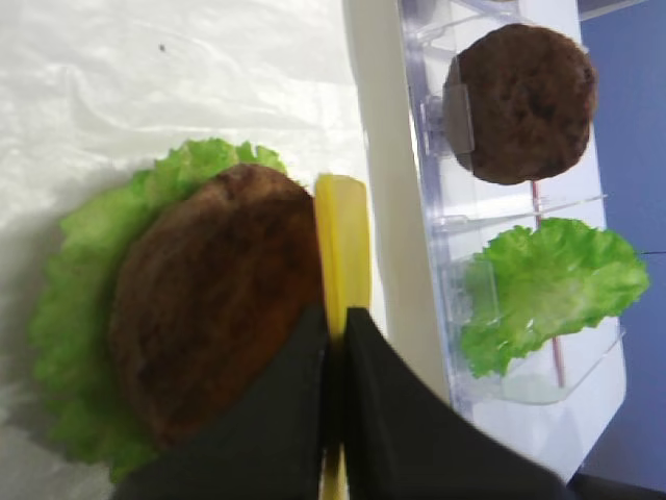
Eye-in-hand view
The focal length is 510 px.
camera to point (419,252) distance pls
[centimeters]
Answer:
Approx. 26.2 cm.
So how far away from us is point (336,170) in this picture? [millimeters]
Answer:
Approx. 245 mm.
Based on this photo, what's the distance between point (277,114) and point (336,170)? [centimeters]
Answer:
Approx. 4.2 cm.
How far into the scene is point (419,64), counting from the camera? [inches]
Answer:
Approx. 12.4 in.
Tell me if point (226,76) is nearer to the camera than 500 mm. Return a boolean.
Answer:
True
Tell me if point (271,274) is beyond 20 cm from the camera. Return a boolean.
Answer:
False
